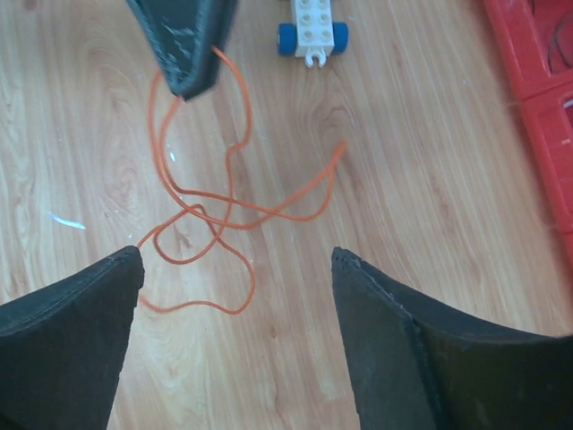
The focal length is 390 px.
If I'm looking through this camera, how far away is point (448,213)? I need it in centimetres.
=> Point (448,213) sits 36.8 cm from the camera.
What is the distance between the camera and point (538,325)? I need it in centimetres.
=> The distance between the lens and point (538,325) is 36.7 cm.
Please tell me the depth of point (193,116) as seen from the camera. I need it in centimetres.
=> Relative to the camera, point (193,116) sits at a depth of 34.2 cm.
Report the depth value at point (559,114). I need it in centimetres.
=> As far as I can tell, point (559,114) is 34.3 cm from the camera.
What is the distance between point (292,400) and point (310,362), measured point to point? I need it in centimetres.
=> Point (310,362) lies at a distance from point (292,400) of about 3.5 cm.
